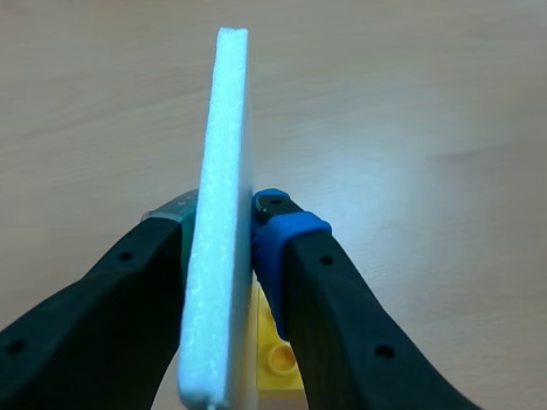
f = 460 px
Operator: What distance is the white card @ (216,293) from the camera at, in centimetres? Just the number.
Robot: 7.5
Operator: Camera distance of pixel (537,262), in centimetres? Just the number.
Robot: 21.4
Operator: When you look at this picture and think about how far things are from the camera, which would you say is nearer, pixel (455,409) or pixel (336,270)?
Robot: pixel (455,409)
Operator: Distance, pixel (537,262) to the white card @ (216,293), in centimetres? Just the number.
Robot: 19.4
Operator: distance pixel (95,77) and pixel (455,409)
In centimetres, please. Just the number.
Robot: 28.3
